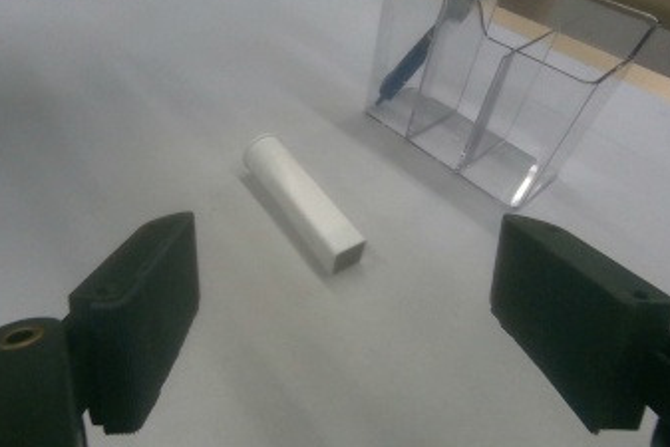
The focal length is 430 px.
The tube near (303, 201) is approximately 0.9 inches in width.
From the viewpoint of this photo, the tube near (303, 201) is 8.7 inches away.
